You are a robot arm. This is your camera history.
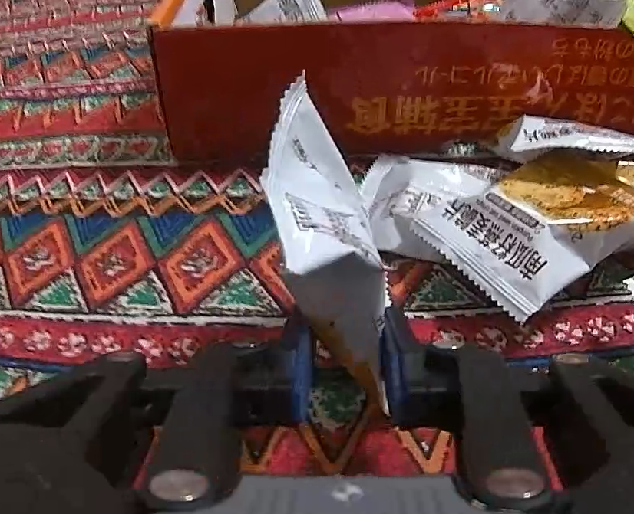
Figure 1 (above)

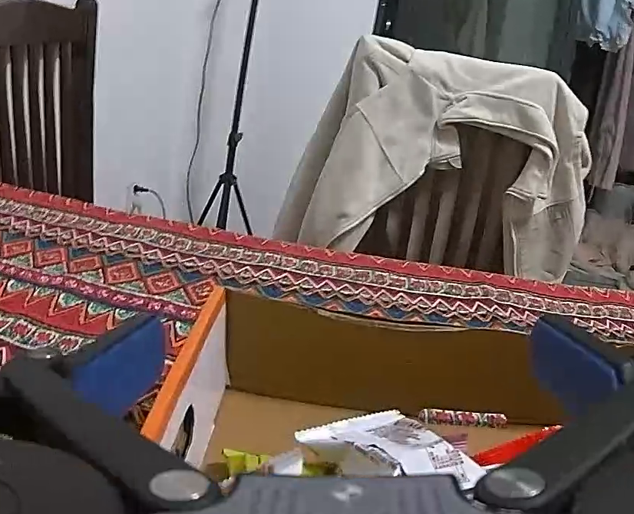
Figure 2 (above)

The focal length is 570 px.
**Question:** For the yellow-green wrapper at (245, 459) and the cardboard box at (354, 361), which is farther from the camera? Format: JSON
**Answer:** {"result": "cardboard box"}

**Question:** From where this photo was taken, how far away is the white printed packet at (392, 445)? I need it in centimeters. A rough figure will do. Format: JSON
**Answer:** {"result_cm": 25}

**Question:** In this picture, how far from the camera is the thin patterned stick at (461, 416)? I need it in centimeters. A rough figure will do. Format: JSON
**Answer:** {"result_cm": 34}

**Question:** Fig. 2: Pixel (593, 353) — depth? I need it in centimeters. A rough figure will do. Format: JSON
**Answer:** {"result_cm": 11}

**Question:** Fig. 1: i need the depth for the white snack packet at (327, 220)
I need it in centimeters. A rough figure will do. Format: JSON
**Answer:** {"result_cm": 13}

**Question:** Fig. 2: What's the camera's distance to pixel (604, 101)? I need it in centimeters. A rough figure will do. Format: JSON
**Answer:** {"result_cm": 275}

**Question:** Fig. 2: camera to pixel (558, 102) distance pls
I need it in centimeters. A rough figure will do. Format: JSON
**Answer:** {"result_cm": 102}

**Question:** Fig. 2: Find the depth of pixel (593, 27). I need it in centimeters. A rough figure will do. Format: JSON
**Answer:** {"result_cm": 214}

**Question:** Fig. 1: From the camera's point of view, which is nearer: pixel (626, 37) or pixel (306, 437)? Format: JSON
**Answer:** {"result": "pixel (306, 437)"}

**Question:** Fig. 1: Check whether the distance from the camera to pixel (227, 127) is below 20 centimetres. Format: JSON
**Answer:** {"result": false}

